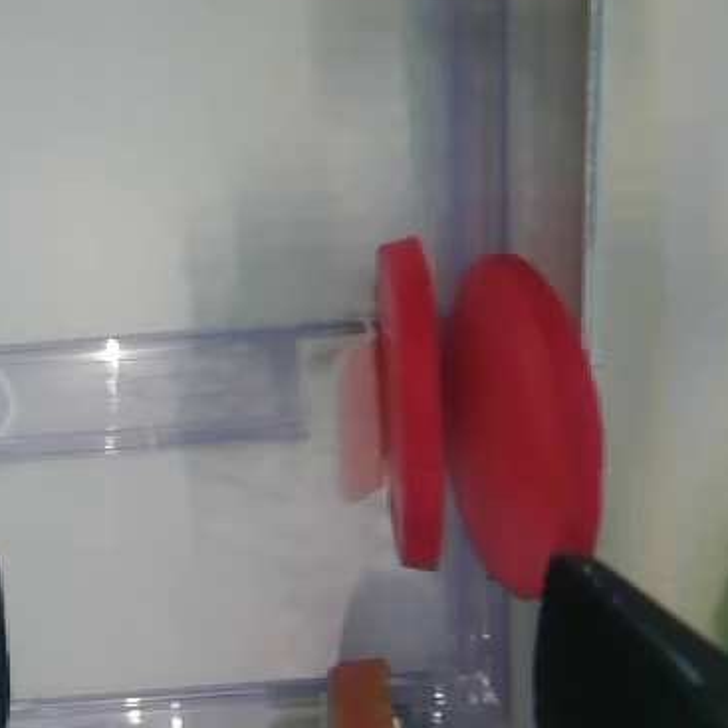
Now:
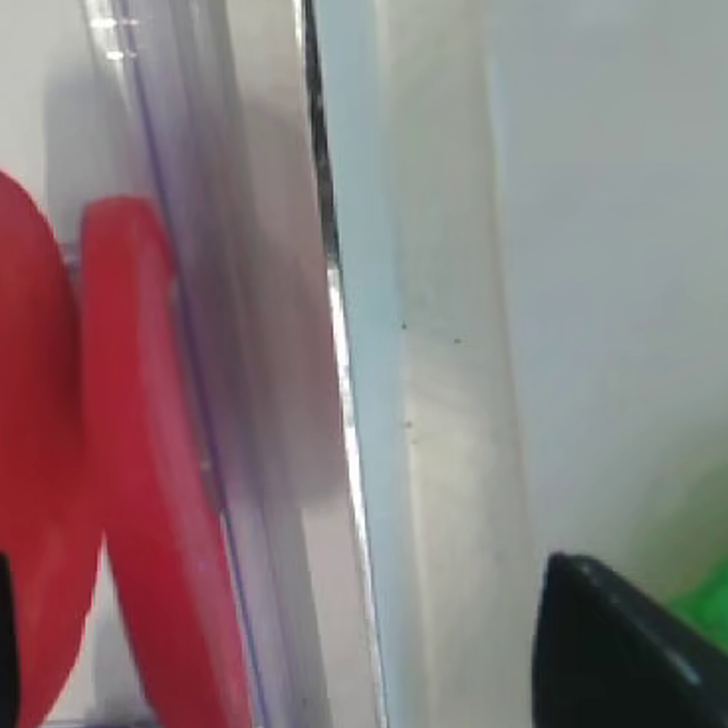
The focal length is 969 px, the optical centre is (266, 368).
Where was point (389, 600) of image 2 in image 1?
hidden
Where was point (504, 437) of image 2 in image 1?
[652, 441]
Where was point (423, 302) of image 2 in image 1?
[606, 348]
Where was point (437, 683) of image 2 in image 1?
hidden
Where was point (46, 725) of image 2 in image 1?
[303, 679]
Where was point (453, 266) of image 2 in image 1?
[625, 325]
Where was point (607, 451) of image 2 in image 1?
[718, 451]
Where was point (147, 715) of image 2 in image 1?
[381, 669]
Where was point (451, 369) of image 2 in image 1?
[620, 394]
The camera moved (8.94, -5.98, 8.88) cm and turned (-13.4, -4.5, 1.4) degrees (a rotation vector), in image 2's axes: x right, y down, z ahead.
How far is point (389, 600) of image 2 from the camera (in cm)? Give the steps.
Match in image 1: hidden, so can't triangulate
Depth by eye ≈ 20.1 cm
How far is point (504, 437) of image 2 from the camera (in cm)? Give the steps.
Match in image 1: (652, 441)
Lens distortion: small
With the camera's turn undone = (652, 441) rotated by (13.4, 4.5, -1.4) degrees = (747, 200)
Parallax in x = 747 - 504 = 243 px
Pixels from centre = 747 - 266 = 481 px
Depth = (focal length · move right - pixels from centre · move ahead) / parallax = (969 · 8.94 - 481 · 8.88) / 243 = (8662.86 - 4271.28) / 243 = 4391.58 / 243 = 18.1 cm
